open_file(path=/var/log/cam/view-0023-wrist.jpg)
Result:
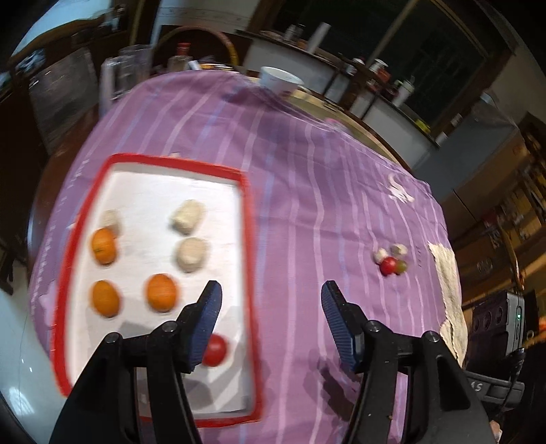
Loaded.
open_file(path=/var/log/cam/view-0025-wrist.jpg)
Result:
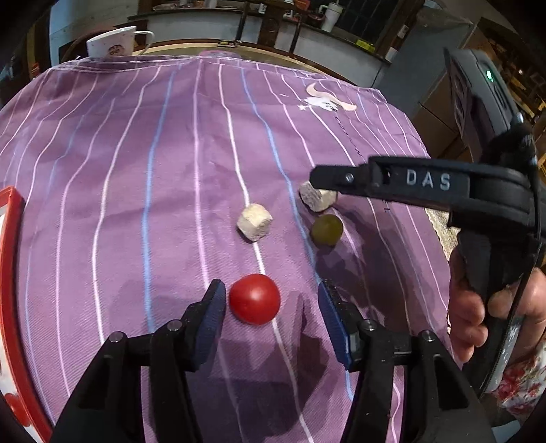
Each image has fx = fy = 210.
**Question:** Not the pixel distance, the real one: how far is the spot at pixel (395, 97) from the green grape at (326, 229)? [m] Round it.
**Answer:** 1.58

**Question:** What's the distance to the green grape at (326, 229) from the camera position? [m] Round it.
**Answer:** 0.16

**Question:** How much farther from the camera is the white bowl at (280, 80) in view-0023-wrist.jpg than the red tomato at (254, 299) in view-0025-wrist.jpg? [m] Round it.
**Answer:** 0.27

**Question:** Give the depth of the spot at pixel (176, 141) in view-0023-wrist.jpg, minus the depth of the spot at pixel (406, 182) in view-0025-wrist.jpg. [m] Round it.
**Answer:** 0.21

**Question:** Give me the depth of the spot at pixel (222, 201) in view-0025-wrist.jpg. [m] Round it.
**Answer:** 0.17

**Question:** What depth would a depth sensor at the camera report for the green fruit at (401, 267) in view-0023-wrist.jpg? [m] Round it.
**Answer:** 0.33

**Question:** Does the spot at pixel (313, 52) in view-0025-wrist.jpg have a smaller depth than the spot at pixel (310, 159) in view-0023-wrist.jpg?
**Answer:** no

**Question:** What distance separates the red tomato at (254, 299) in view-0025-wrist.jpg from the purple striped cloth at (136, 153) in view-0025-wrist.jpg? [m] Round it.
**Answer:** 0.17

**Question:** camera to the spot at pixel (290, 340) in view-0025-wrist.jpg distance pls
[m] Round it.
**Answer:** 0.13

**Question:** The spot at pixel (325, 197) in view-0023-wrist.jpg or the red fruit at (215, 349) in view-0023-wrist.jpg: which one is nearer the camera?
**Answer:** red fruit at (215, 349) in view-0023-wrist.jpg

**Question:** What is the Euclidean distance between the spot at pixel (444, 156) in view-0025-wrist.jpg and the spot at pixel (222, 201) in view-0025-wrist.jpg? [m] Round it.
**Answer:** 1.89

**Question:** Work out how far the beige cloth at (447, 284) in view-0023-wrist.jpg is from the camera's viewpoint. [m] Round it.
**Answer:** 0.39

